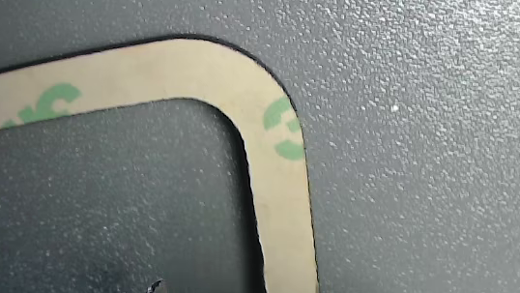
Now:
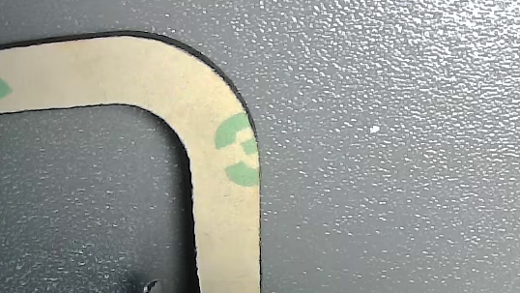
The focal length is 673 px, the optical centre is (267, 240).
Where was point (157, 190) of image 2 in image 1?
[204, 155]
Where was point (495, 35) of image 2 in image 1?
[498, 30]
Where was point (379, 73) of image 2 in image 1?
[399, 60]
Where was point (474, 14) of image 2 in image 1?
[480, 12]
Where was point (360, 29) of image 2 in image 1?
[383, 21]
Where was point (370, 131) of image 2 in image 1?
[391, 109]
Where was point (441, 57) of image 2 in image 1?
[451, 48]
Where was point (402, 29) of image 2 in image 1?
[419, 22]
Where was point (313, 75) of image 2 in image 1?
[343, 59]
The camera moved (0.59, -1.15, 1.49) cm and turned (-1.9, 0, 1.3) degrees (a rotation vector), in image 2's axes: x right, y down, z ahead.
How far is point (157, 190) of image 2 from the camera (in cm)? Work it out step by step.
Same point in image 1: (204, 155)
Lens distortion: small
Corrected for the turn = (204, 155) rotated by (1.9, 0, -1.3) degrees = (202, 134)
Shift in y = 134 - 190 = -56 px
Pixels from centre = 134 - 240 = -106 px
Depth = (focal length * move down - pixels from centre * move ahead) / shift = (673 * (-1.15) - (-106) * 1.49) / (-56) = (-773.95 - (-157.94)) / (-56) = -616.01 / (-56) = 11.0 cm
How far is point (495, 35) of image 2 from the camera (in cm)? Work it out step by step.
Same point in image 1: (498, 30)
Lens distortion: too large to triangulate
Estimated depth ≈ 10.0 cm
